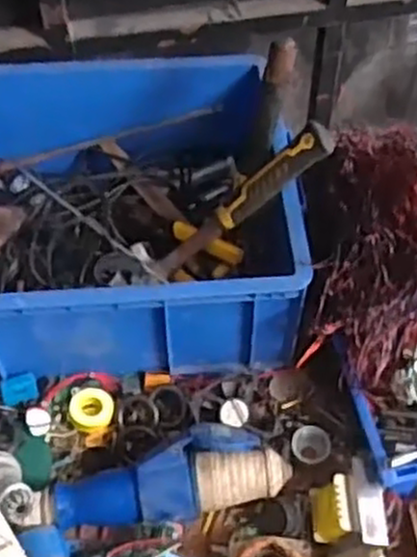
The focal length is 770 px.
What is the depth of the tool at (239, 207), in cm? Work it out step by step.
Edges: (162, 279), (326, 128)
Real size across the view ≈ 24.7 cm
Size in pixels = √((326 − 162)² + (279 − 128)²) = 223 px
Distance from the camera = focal length × real size ÷ size in pixels = 770 × 24.7 ÷ 223 = 85.3 cm
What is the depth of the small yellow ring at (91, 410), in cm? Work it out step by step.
Edges: (67, 410), (114, 410)
Real size across the view ≈ 5.2 cm
Size in pixels = 114 − 67 = 47 px
Distance from the camera = focal length × real size ÷ size in pixels = 770 × 5.2 ÷ 47 = 85.2 cm
